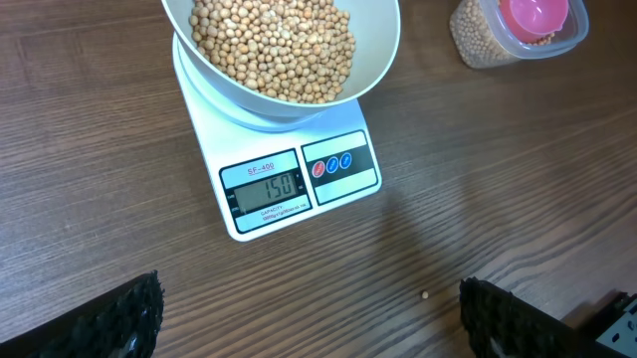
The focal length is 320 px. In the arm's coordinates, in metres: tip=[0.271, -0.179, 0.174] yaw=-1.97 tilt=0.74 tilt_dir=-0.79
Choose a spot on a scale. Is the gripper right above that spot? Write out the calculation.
Scale: pixel (293, 168)
Where the gripper would land: (242, 265)
Offset right in the image: about 0.036 m
Offset up in the image: about 0.082 m
Image right, in the arm's axes = (cos(yaw), sin(yaw)) = (cos(-1.97), sin(-1.97)) = (-0.389, -0.921)
Image up, in the arm's axes = (-sin(yaw), cos(yaw)) = (0.921, -0.389)
Move = offset right * image right + offset up * image up = 0.036 * (-0.389, -0.921) + 0.082 * (0.921, -0.389) = (0.062, -0.065) m
Goal = tip + move = (0.271, -0.179) + (0.062, -0.065) = (0.333, -0.244) m
Distance to move = sqrt(0.062^2 + (-0.065)^2) = 0.090 m
Lined up (within 0.02 m)? 0.090 >= 0.02, so no
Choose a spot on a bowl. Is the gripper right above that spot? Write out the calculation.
Bowl: pixel (374, 21)
Where the gripper would land: (242, 265)
Offset right in the image: about 0.083 m
Offset up in the image: about 0.196 m
Image right, in the arm's axes = (cos(yaw), sin(yaw)) = (cos(-1.97), sin(-1.97)) = (-0.389, -0.921)
Image up, in the arm's axes = (-sin(yaw), cos(yaw)) = (0.921, -0.389)
Move = offset right * image right + offset up * image up = 0.083 * (-0.389, -0.921) + 0.196 * (0.921, -0.389) = (0.148, -0.153) m
Goal = tip + move = (0.271, -0.179) + (0.148, -0.153) = (0.419, -0.332) m
Distance to move = sqrt(0.148^2 + (-0.153)^2) = 0.213 m
Lined up (within 0.02 m)? 0.213 >= 0.02, so no
